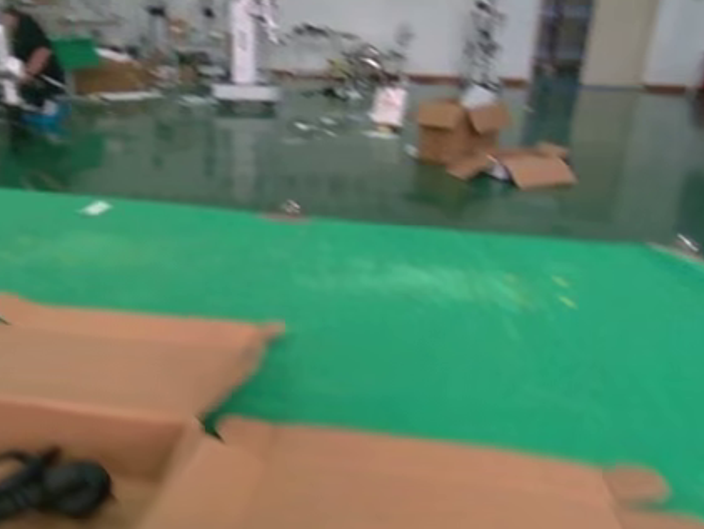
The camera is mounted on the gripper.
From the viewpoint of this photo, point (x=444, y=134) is 12.2 ft away.
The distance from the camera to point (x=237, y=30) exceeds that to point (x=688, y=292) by 16.0 ft.
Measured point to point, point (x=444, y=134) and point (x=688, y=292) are 10.0 ft apart.
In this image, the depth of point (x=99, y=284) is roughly 2.4 ft.
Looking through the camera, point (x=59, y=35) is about 20.2 ft away.
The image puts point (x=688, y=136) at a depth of 15.6 ft.
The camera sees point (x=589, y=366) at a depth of 2.0 ft.
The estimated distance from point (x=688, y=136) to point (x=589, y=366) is 15.6 ft.
